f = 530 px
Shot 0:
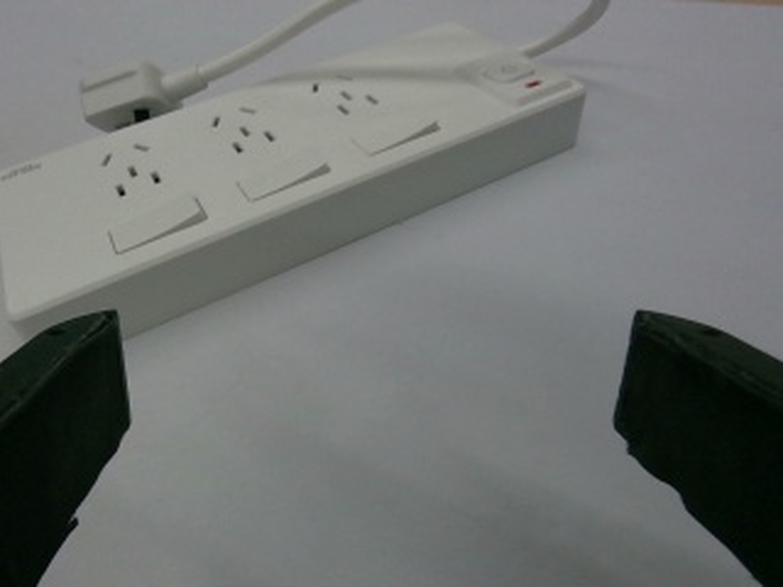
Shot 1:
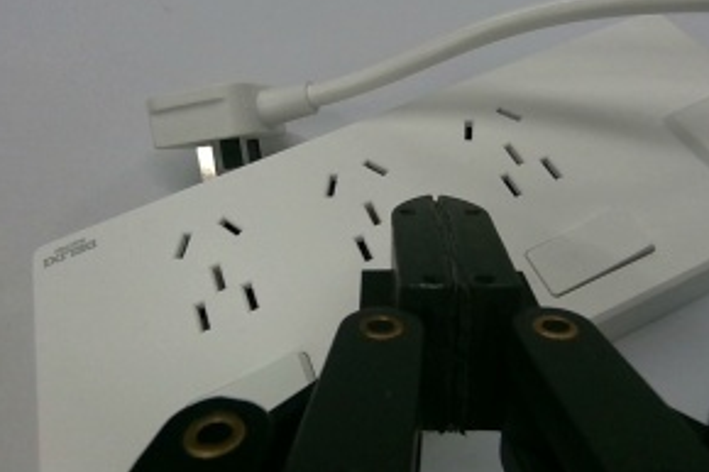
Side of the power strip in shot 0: left.
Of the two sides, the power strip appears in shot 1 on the right.
